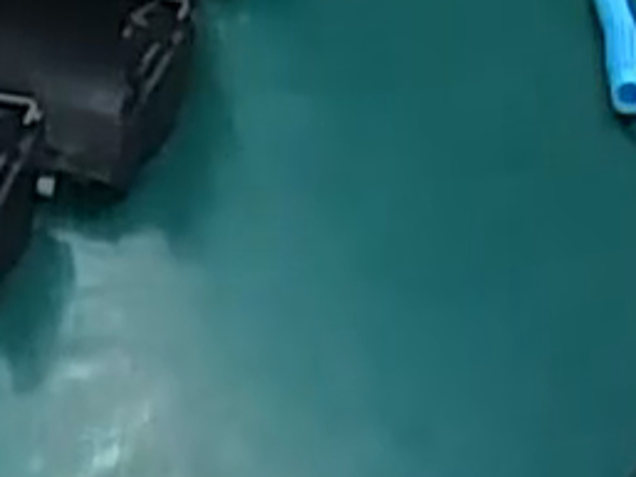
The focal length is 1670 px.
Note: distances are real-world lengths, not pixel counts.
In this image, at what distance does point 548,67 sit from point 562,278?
0.239 ft

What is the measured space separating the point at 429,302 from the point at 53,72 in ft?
0.381

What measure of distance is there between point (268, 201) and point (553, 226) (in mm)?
72

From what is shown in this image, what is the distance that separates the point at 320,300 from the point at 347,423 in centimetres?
4.2

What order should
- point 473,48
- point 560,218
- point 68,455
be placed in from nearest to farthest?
point 68,455 < point 560,218 < point 473,48

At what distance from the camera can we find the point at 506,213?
41.3cm

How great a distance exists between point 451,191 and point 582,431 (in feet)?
0.285

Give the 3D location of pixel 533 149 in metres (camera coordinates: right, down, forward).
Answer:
(0.055, -0.023, 0.427)

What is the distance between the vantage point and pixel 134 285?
402mm

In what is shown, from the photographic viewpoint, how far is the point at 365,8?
477 mm

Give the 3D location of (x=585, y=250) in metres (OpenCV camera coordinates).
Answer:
(0.064, 0.003, 0.401)

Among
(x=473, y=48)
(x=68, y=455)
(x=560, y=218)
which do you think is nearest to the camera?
(x=68, y=455)

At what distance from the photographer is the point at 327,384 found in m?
0.377

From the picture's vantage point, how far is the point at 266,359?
0.385 m

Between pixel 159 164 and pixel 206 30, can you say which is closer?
pixel 159 164

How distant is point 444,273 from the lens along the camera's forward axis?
15.84 inches

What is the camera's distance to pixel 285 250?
41.2 cm

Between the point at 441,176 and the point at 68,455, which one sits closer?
the point at 68,455

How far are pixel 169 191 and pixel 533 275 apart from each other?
0.093 metres

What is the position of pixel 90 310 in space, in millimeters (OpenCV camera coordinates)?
(-52, 16, 394)

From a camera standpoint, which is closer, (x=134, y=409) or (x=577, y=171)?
(x=134, y=409)

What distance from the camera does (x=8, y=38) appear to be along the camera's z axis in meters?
0.433

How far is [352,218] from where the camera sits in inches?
16.47
